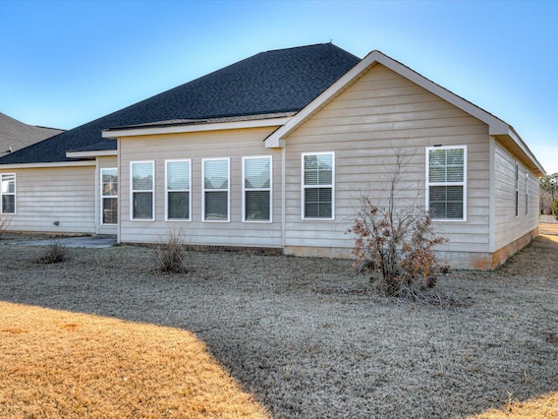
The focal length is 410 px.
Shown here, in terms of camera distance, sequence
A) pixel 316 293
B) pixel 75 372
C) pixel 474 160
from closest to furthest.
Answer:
pixel 75 372, pixel 316 293, pixel 474 160

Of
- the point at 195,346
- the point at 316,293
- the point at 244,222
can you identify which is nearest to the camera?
the point at 195,346

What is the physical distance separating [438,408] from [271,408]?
116 cm

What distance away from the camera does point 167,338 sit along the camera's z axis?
13.5 ft

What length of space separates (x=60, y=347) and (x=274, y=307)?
2.64 meters

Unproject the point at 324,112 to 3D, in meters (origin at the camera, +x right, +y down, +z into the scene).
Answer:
(1.10, -2.32, 9.80)

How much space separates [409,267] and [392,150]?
387 cm

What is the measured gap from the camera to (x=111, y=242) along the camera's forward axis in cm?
1299

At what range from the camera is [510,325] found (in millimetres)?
4812

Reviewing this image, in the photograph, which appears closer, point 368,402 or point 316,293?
point 368,402

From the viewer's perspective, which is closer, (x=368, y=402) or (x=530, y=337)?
(x=368, y=402)

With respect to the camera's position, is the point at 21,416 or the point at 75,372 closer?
the point at 21,416

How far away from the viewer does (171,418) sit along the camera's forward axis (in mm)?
2698

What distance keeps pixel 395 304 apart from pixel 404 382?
2.62 m

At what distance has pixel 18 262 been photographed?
922 cm

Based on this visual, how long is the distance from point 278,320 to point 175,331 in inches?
48.3

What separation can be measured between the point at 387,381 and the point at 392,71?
7.50m

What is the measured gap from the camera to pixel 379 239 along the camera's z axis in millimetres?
6293

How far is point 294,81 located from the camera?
13.1 meters

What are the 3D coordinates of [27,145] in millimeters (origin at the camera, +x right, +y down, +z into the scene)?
(-15771, -4032, 25611)

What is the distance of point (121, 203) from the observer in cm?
1223

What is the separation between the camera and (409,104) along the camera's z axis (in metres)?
9.05

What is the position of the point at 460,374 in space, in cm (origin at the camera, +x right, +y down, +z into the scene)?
(150, 136, 339)
